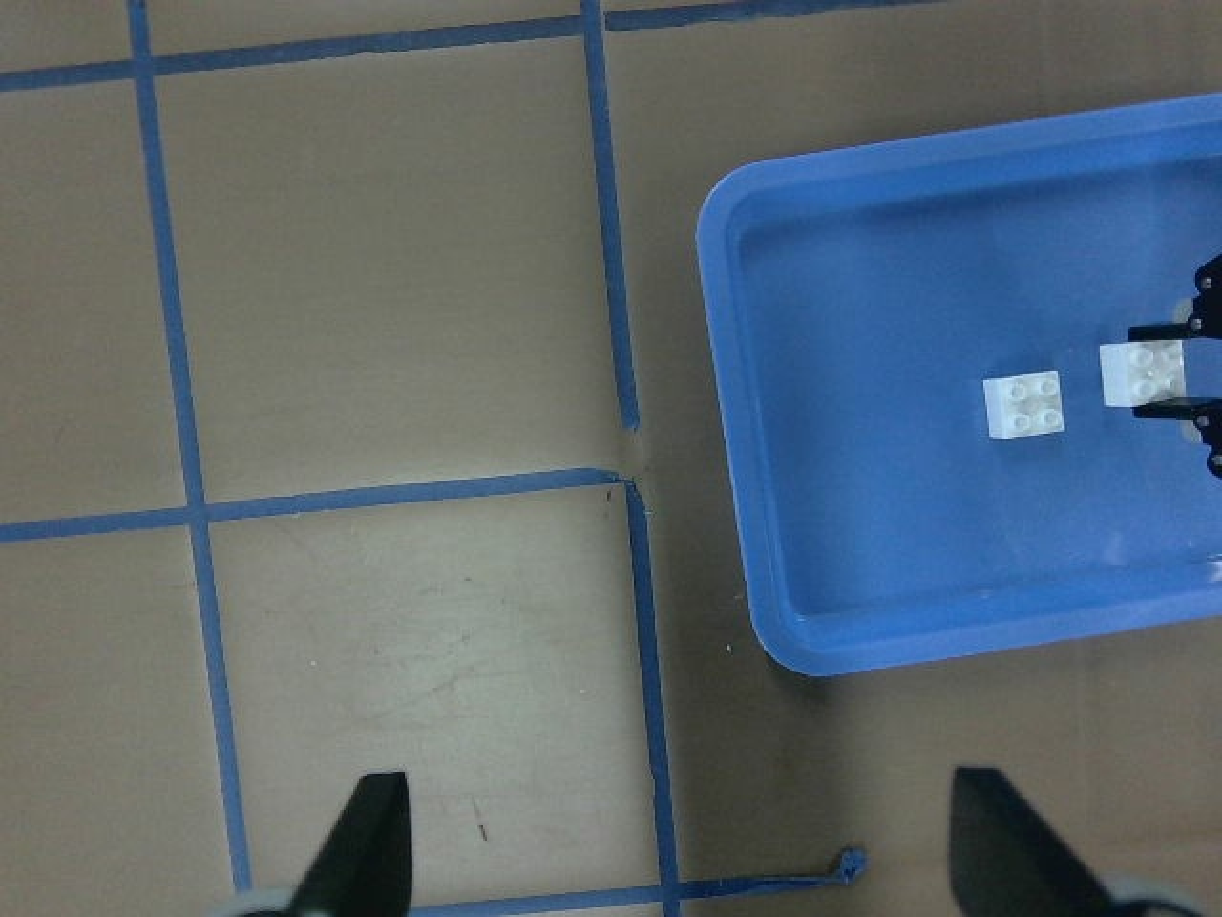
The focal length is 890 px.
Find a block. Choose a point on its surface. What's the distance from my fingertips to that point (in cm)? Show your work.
Where the fingertips would meet: pixel (684, 779), depth ≈ 16.0 cm
Block: pixel (1020, 402), depth ≈ 46.2 cm
Ahead = object depth - fingertip depth = 46.2 - 16.0 = 30.2 cm
Right of the fingertips ≈ 19.9 cm
Down from the fingertips ≈ -8.9 cm
Straight-line distance = √(ahead² + right² + down²) = √(30.2² + 19.9² + (-8.9)²) = 37.2 cm
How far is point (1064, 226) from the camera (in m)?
0.476
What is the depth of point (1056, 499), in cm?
48.6
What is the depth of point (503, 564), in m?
0.488
